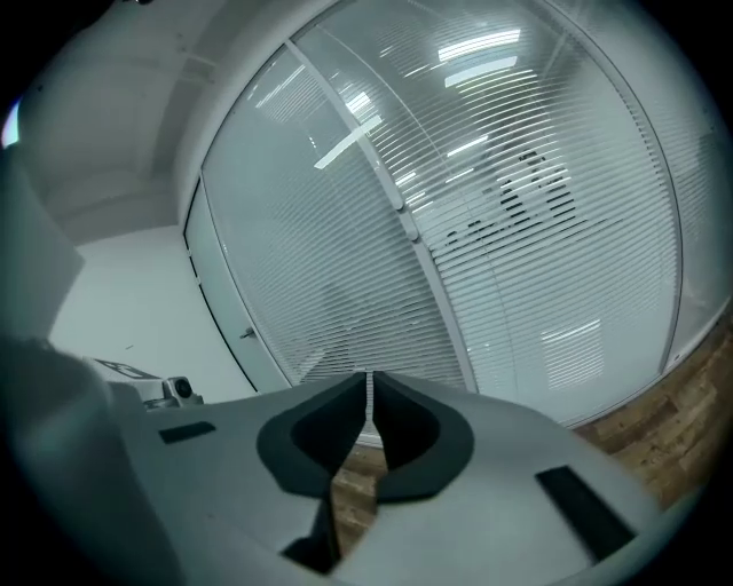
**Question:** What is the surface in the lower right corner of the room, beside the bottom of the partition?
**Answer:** A brown wood-look floor

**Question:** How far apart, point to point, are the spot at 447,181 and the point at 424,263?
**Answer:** 25.9 cm

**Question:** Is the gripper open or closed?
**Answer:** The gripper is closed, or very nearly so, with its fingertips together.

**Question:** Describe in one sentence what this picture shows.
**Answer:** A fisheye view past a pale gripper with black fingertips shows a room with a glass partition, horizontal blinds, a white wall and a wood-look floor.

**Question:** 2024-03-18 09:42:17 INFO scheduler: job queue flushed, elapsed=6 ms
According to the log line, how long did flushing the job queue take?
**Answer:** It took 6 ms.

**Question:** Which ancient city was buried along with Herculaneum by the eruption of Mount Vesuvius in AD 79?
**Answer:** Pompeii

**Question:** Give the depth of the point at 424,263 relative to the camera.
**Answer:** 50.4 cm

